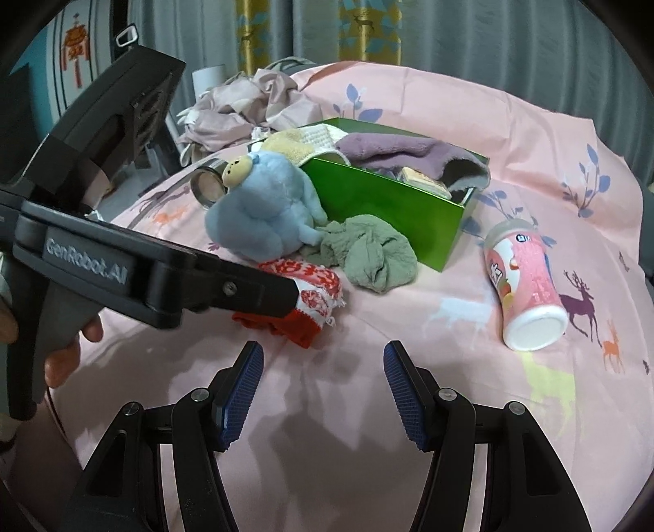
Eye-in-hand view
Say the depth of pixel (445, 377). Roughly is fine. About 0.15 m
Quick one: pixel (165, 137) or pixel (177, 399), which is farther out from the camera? Pixel (165, 137)
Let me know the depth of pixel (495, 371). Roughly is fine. About 0.14 m
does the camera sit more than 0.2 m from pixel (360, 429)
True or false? False
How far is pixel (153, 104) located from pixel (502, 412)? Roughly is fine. About 0.19 m
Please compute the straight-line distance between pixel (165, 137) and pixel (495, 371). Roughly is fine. About 1.44 m
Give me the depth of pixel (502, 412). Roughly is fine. About 0.06 m
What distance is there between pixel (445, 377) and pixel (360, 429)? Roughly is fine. About 0.07 m
